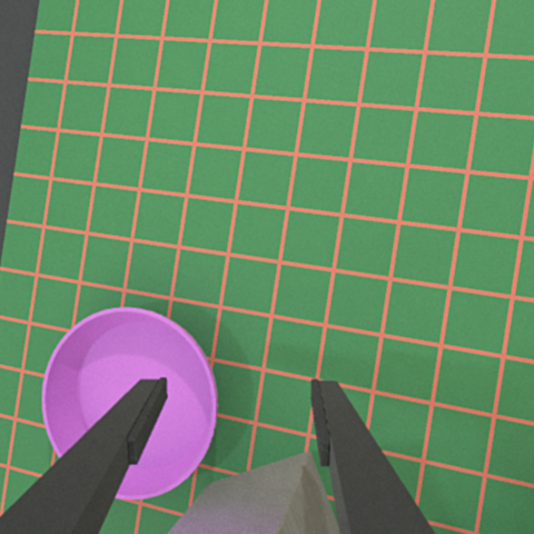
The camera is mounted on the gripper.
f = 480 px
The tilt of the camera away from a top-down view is 13°.
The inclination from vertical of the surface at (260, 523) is 0°.
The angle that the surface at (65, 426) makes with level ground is 68°.
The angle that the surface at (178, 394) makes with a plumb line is 90°.
